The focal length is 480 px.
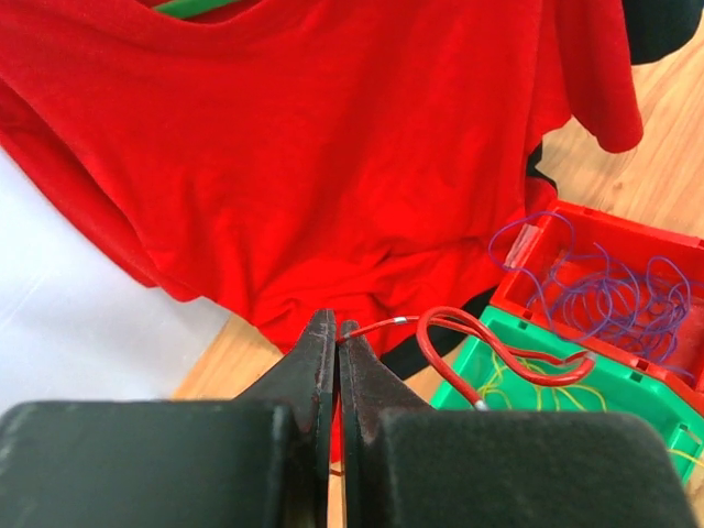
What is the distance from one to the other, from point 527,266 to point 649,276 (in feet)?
0.37

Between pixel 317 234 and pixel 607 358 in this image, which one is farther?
pixel 317 234

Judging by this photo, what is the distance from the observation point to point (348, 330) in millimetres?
129

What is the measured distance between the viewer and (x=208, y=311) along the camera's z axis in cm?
60.1

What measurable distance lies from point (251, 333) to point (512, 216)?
0.35 meters

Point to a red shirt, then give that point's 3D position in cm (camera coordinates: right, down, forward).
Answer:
[306,143], at (-3.9, -10.3, 40.6)

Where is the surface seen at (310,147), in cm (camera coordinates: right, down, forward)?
(-3.6, -10.0, 41.1)

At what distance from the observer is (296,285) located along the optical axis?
0.52 meters

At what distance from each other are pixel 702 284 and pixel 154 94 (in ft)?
1.55

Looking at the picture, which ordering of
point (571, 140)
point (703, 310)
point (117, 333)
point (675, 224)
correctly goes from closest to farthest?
point (703, 310) < point (675, 224) < point (117, 333) < point (571, 140)

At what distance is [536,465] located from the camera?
3.2 centimetres

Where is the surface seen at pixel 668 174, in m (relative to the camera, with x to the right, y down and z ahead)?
(0.324, -0.092, 0.491)

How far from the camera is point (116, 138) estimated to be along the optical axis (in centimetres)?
37.6

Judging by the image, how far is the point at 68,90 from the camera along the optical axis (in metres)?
0.34

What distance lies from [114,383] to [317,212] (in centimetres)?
31.1

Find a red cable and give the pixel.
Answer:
(438, 314)

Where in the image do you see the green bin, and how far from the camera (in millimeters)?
(625, 396), 380 millimeters

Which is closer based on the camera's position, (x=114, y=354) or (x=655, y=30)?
(x=655, y=30)

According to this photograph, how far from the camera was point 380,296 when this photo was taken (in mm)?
501

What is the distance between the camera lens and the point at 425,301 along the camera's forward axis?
1.685 feet
